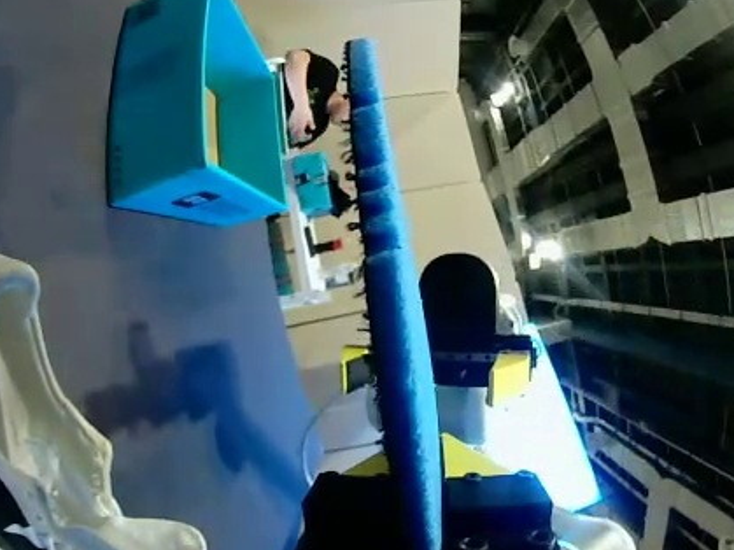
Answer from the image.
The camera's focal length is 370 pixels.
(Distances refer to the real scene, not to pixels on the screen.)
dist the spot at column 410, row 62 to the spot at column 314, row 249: 156.2 cm.
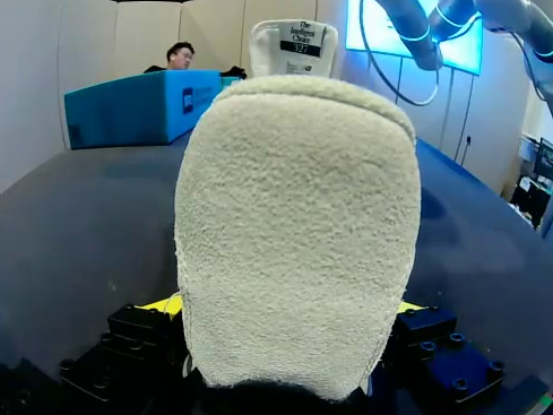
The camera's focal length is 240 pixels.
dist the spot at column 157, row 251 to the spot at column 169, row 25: 293.6 cm.
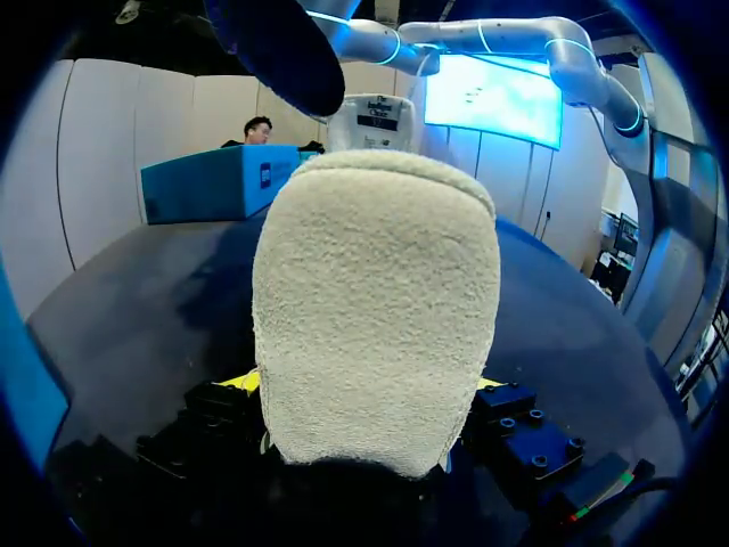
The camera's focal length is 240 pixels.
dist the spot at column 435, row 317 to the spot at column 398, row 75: 247.1 cm.
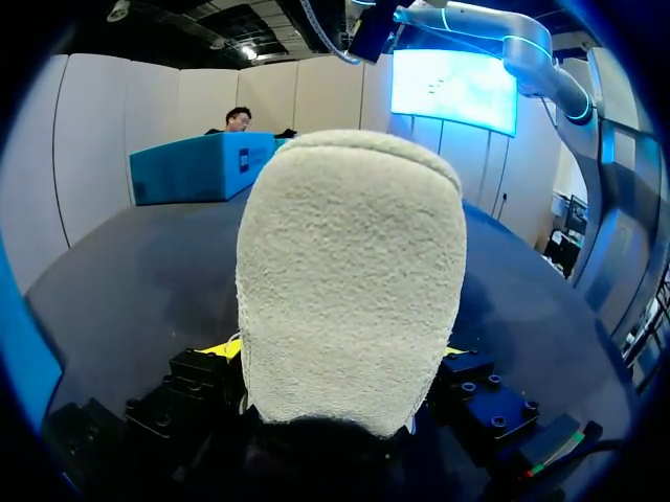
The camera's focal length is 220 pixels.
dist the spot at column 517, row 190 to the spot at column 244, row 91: 344.8 cm.
